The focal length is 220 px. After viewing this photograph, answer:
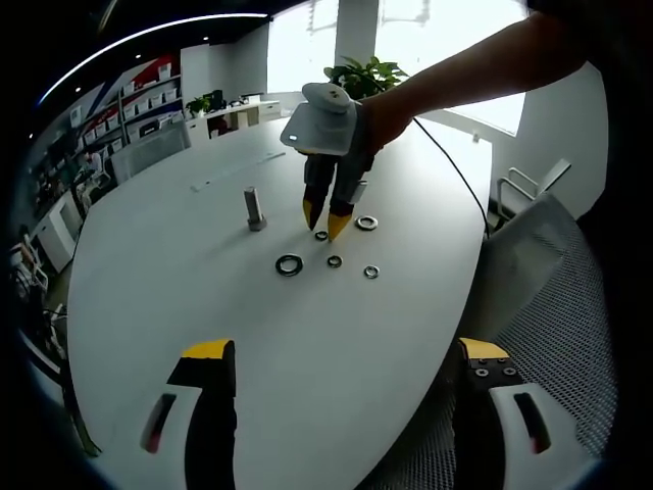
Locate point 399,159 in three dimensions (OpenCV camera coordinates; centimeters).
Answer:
(18.0, -27.0, 58.7)

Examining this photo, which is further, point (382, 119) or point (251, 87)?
point (251, 87)

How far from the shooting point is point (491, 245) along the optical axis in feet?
0.995

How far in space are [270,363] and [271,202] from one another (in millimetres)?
285

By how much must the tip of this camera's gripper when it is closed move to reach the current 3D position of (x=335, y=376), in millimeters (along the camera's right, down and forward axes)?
(-7, 54, 55)

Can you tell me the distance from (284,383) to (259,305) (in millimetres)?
91

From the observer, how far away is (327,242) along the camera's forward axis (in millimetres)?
301

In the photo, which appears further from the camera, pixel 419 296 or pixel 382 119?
pixel 419 296

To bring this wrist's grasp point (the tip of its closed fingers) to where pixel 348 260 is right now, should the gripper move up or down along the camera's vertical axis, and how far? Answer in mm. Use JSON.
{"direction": "up", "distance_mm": 45}

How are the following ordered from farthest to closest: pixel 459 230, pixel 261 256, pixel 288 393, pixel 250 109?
pixel 250 109
pixel 459 230
pixel 261 256
pixel 288 393

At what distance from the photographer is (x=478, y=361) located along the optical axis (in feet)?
0.255

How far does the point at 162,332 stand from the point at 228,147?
2.395 ft

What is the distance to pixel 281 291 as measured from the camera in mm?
236

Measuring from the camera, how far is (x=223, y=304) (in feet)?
0.709

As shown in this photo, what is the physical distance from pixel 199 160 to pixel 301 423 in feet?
2.571

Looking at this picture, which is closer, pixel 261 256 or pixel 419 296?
pixel 419 296

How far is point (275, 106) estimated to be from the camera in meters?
2.622

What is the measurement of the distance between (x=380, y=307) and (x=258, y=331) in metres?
0.131

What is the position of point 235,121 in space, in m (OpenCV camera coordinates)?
(-1.430, -1.768, 2.346)

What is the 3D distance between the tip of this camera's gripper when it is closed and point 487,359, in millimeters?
79

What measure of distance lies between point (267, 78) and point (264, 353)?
4.282 meters

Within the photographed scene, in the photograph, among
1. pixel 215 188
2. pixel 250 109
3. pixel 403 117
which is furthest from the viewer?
pixel 250 109

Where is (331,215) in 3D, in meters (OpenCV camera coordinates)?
(-0.010, -0.044, 0.276)

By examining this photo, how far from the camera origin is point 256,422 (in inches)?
5.13

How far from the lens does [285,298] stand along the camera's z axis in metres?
0.230

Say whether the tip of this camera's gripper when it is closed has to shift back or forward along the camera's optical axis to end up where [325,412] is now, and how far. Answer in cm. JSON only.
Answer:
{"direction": "forward", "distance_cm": 2.8}

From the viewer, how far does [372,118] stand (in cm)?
20.9
